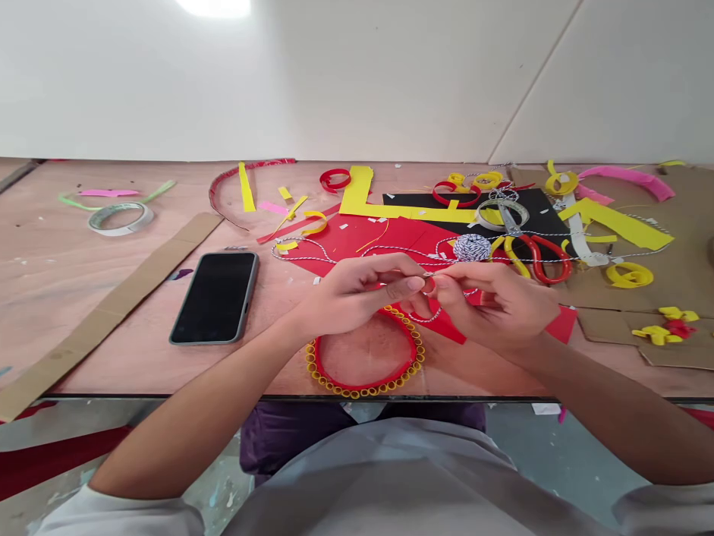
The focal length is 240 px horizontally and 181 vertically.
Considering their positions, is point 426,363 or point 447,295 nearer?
point 447,295

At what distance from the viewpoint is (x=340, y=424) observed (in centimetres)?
49.5

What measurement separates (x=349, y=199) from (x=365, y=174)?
3.88 inches

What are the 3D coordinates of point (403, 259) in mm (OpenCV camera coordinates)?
(39, -10, 197)

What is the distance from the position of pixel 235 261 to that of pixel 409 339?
27.7 centimetres

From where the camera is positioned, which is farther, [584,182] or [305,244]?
[584,182]

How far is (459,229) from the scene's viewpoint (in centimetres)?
40.8

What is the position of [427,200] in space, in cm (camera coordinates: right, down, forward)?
(13.4, -16.8, 44.9)

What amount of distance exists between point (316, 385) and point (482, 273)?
0.236m

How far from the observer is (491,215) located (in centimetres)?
42.0

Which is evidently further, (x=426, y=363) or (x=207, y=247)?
(x=207, y=247)

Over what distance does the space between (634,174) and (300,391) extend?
778 mm

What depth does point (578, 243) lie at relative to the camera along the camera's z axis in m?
0.354

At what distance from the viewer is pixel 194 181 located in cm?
48.8

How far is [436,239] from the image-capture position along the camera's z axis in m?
0.390

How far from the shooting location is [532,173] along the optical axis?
1.631 feet

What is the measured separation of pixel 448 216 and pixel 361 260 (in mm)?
298

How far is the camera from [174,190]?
1.549ft

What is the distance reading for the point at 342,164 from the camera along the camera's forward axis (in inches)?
20.52

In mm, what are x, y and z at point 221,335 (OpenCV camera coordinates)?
(-164, 109, 295)

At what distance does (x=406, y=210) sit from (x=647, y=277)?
37.1 centimetres

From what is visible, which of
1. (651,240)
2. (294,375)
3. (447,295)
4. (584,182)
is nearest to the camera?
(447,295)

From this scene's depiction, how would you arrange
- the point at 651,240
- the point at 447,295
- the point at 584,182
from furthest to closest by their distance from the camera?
the point at 584,182, the point at 651,240, the point at 447,295
